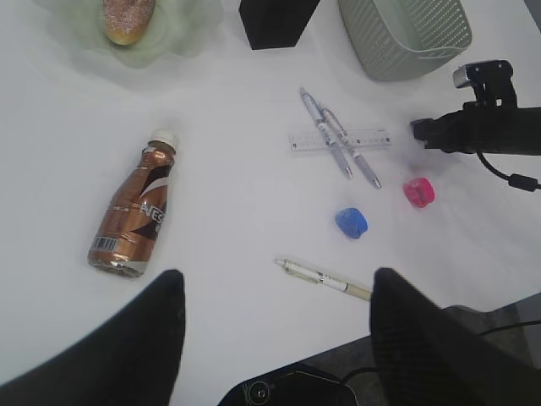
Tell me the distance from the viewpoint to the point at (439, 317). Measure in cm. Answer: 9.0 cm
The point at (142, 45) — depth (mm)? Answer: 544 mm
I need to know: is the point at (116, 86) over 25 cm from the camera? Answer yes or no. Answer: yes
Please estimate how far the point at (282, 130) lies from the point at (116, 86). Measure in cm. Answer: 22.1 cm
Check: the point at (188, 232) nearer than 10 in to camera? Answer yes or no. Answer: no
